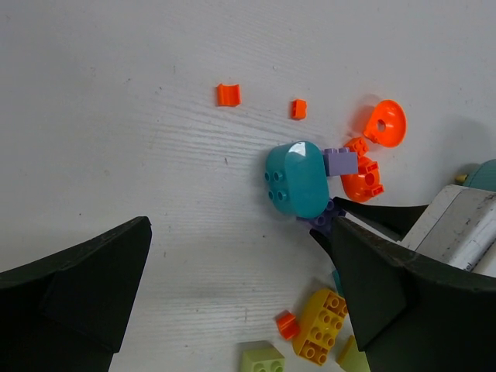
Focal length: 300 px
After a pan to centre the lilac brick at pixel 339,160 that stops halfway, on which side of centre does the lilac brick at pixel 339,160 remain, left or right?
Right.

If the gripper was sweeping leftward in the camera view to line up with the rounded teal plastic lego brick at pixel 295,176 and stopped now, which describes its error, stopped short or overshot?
Overshot.

